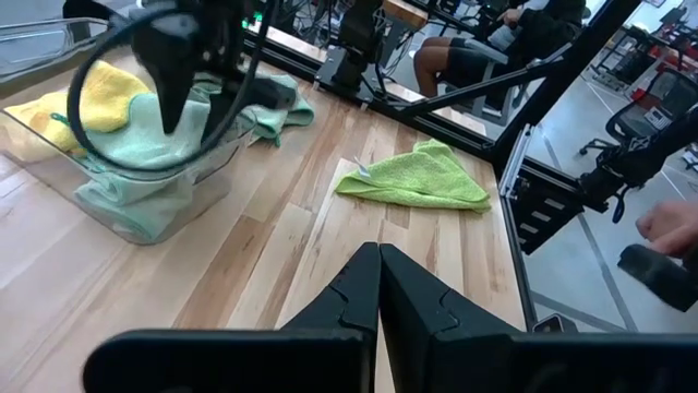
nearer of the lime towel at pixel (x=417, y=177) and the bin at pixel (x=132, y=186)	the bin
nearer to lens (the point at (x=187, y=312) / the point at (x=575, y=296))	the point at (x=187, y=312)
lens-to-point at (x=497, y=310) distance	48 centimetres
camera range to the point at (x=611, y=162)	74 centimetres
